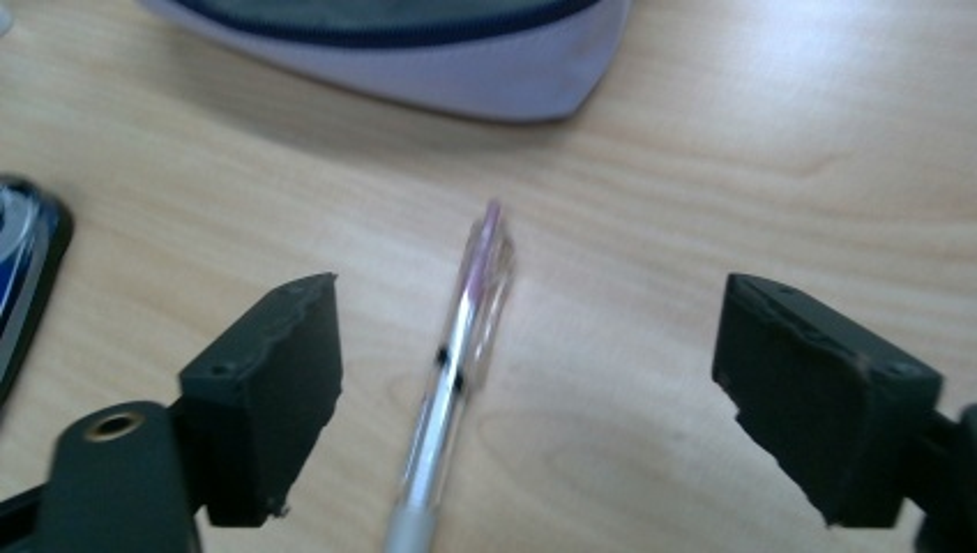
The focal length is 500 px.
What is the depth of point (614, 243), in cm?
16.3
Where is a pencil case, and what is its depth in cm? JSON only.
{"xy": [501, 61], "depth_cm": 15.5}
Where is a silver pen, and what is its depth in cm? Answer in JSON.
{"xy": [480, 289], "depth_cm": 16.1}
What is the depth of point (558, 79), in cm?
16.5
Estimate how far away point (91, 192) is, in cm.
20.1
